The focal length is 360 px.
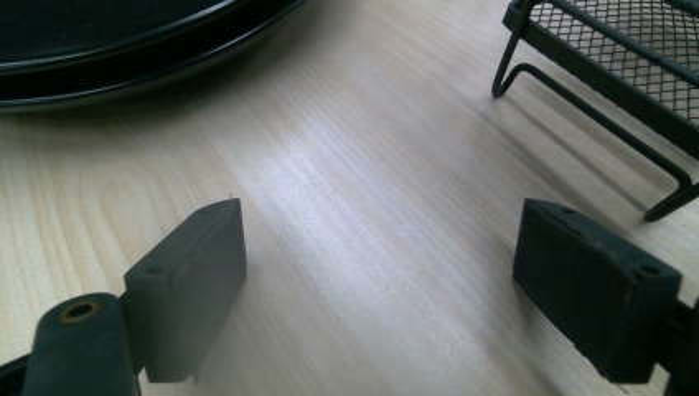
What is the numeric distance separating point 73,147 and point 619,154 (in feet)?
0.624

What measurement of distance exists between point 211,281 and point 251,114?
7.8 centimetres

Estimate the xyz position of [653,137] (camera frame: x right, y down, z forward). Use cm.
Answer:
(10.8, -2.1, 12.6)

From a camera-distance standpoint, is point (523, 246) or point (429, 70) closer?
point (523, 246)

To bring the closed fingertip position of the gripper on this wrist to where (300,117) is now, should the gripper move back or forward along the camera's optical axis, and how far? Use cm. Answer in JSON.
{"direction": "forward", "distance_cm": 1.9}

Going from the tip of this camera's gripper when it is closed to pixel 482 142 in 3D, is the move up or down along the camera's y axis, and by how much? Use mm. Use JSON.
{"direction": "up", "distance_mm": 26}

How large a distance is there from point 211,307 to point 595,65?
11.3 cm

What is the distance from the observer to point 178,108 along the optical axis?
0.439 feet

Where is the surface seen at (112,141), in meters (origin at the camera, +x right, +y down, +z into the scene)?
(-0.084, -0.020, 0.127)

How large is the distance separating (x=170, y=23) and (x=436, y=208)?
9.4 centimetres

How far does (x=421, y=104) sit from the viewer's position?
0.134m

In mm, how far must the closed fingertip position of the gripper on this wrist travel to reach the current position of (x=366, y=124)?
37

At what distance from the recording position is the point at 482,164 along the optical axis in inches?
4.76

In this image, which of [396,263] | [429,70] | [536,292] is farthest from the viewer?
[429,70]

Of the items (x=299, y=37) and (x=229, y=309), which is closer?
(x=229, y=309)

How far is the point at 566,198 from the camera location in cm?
11.4

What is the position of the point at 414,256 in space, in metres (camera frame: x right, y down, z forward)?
(0.019, 0.017, 0.105)

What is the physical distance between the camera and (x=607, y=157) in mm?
122

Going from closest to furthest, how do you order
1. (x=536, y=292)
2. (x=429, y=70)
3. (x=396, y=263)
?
(x=536, y=292) → (x=396, y=263) → (x=429, y=70)

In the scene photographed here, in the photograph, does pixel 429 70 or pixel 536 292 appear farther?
pixel 429 70

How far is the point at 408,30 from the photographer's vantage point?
155 mm

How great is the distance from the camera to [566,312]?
74 millimetres

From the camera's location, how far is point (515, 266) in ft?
0.327

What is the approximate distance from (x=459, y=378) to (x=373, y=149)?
0.074 metres

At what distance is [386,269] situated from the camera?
10.3cm

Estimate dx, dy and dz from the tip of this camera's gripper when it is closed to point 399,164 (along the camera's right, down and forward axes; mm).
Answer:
(8, -18, 9)
